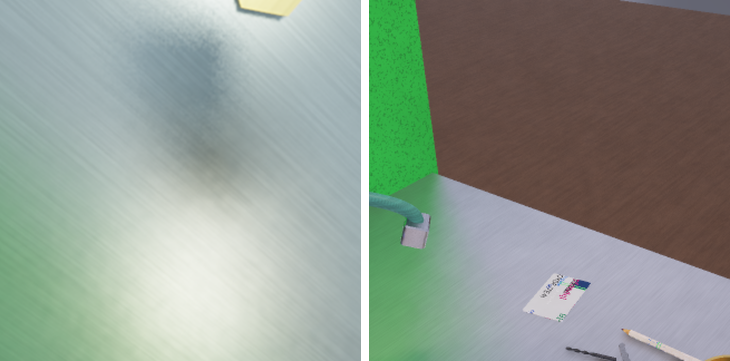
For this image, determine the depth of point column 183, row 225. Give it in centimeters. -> That's 18.5 cm.
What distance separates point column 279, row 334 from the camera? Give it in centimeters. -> 19.9 cm from the camera.
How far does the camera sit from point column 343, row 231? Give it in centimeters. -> 18.1 cm from the camera.
